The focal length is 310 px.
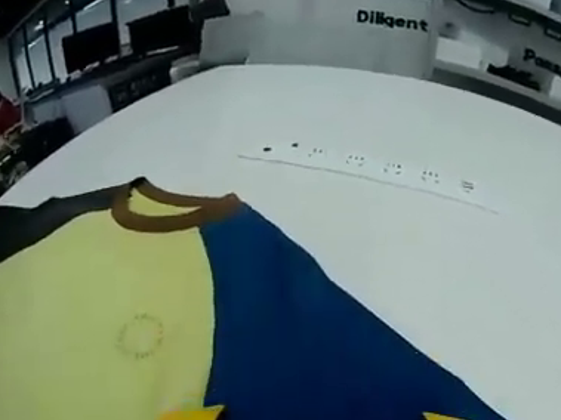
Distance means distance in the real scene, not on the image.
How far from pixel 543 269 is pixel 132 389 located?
320 millimetres

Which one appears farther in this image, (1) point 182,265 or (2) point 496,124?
(2) point 496,124

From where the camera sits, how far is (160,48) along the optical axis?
2.214 meters

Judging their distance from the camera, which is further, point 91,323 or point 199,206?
point 199,206

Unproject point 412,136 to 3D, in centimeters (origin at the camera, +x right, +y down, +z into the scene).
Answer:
(17.7, -10.8, 39.9)

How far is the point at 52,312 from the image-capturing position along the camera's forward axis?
0.617 feet

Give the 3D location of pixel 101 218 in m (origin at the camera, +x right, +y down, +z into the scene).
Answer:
(-0.179, 0.000, 0.277)

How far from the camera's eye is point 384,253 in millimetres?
219

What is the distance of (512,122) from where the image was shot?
20.67 inches

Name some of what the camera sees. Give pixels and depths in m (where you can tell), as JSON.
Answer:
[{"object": "black sleeve", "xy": [17, 229]}, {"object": "blue sleeve", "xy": [336, 361], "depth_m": 0.150}]

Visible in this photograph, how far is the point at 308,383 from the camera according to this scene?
5.54 inches

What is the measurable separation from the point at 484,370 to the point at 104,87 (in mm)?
2183

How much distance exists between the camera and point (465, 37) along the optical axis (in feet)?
5.007

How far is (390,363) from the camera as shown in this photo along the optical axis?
5.76 inches

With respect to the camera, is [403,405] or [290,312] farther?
[290,312]

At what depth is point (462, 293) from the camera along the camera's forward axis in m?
0.184

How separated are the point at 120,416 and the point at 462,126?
573 millimetres

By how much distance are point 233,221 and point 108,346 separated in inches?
5.36
